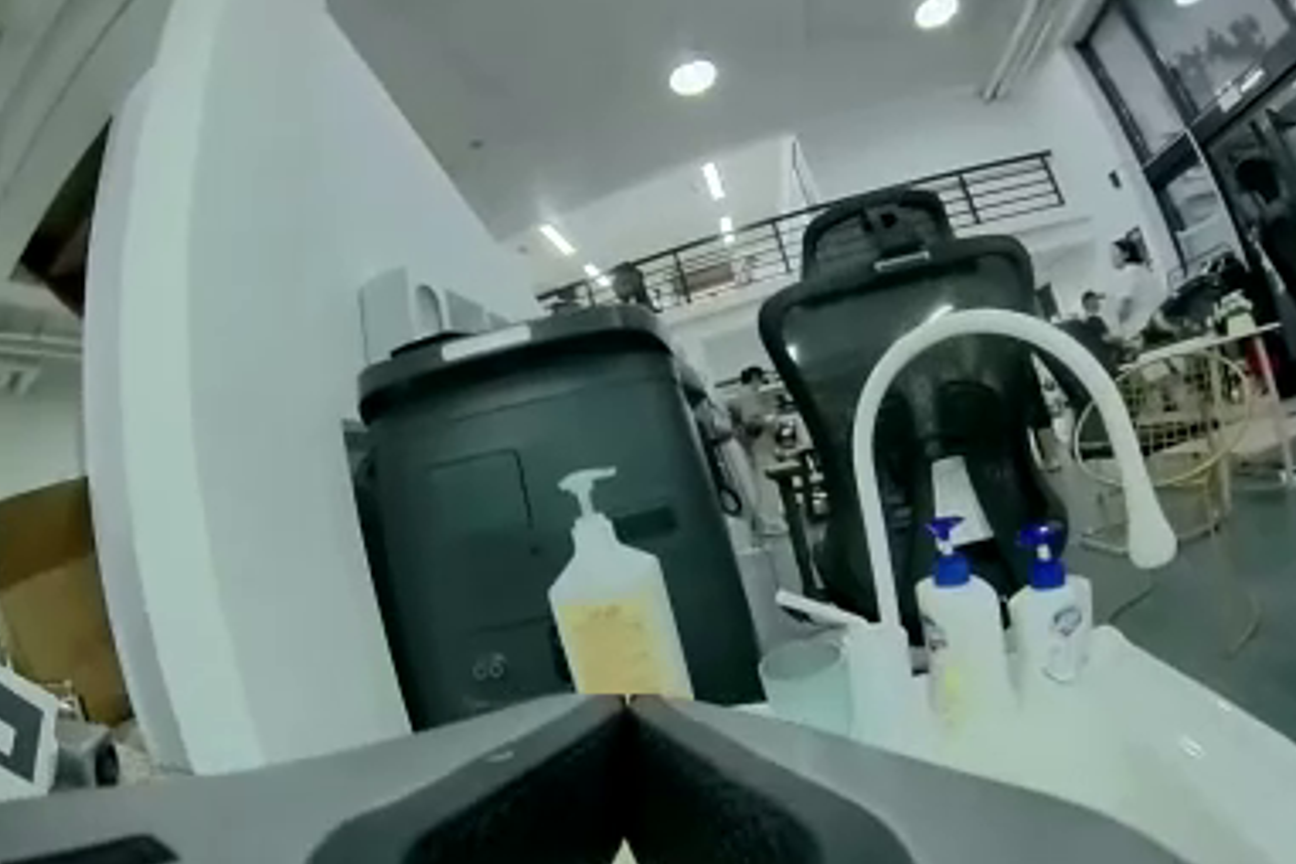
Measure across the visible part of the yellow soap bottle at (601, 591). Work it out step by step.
Physical size ≈ 10.1 cm
Opposite edges: (549, 606), (660, 576)
Size in pixels = sqrt((660 - 549)^2 + (606 - 576)^2) = 115 px
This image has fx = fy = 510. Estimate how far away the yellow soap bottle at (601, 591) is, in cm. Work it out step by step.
Depth = focal length * physical size / size in pixels = 510 * 10.1 / 115 = 44.8 cm
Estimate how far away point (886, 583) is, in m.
0.396
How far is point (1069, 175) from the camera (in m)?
4.530
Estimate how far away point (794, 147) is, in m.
5.720
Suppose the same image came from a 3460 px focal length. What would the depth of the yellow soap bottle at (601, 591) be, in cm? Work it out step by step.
Depth = focal length * physical size / size in pixels = 3460 * 10.1 / 115 = 303.9 cm
